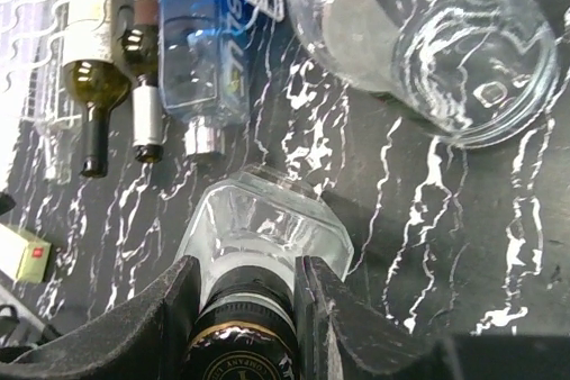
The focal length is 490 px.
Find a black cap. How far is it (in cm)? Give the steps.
Position in the image: (240, 368)
Endpoints: (187, 351), (297, 351)
Span in the image = 297 - 187 = 110 px
Real span ≈ 2.4 cm
Distance = focal length * real span / span in the image = 490 * 2.4 / 110 = 10.7 cm
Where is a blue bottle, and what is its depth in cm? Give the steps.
Position in the image: (206, 16)
Endpoints: (160, 56), (247, 56)
Span in the image = 247 - 160 = 87 px
Real span ≈ 7.6 cm
Distance = focal length * real span / span in the image = 490 * 7.6 / 87 = 42.8 cm
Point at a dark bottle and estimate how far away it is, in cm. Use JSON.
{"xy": [139, 38], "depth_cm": 46.0}
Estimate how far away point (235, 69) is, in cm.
41.3
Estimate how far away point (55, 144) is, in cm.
59.0
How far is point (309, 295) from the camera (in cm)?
11.2
